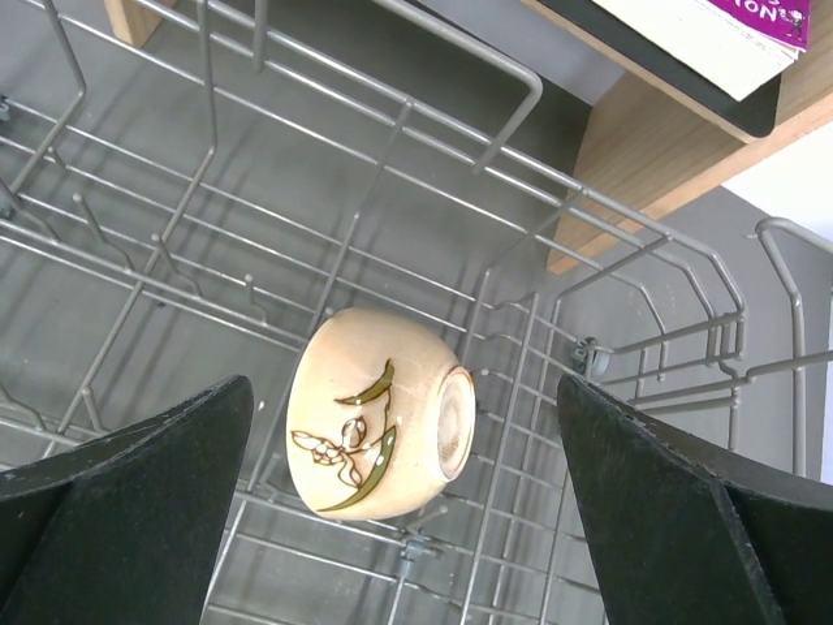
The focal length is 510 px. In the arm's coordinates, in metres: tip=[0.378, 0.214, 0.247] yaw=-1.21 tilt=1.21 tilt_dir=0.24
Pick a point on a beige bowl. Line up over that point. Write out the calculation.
Beige bowl: at (378, 430)
Where the gripper would land: (344, 421)
Gap right in the image: about 0.015 m
Gap up in the image: about -0.003 m
Image right, in the arm's axes = (cos(yaw), sin(yaw)) = (cos(-1.21), sin(-1.21)) = (0.353, -0.936)
Image up, in the arm's axes = (-sin(yaw), cos(yaw)) = (0.936, 0.353)
Move = gap right * image right + gap up * image up = 0.015 * (0.353, -0.936) + (-0.003) * (0.936, 0.353) = (0.002, -0.015) m
New position = tip + move = (0.378, 0.214) + (0.002, -0.015) = (0.380, 0.199) m
Length of the move = sqrt(0.002^2 + (-0.015)^2) = 0.015 m
Lined up already (within 0.02 m)? 0.015 < 0.02, so yes
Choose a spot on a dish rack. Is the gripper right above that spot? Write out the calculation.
Dish rack: at (391, 235)
Where the gripper would land: (344, 421)
Gap right in the image: about 0.054 m
Gap up in the image: about 0.166 m
Image right, in the arm's axes = (cos(yaw), sin(yaw)) = (cos(-1.21), sin(-1.21)) = (0.353, -0.936)
Image up, in the arm's axes = (-sin(yaw), cos(yaw)) = (0.936, 0.353)
Move = gap right * image right + gap up * image up = 0.054 * (0.353, -0.936) + 0.166 * (0.936, 0.353) = (0.174, 0.008) m
New position = tip + move = (0.378, 0.214) + (0.174, 0.008) = (0.552, 0.222) m
Length of the move = sqrt(0.174^2 + 0.008^2) = 0.174 m
Lined up (within 0.02 m)? 0.174 >= 0.02, so no
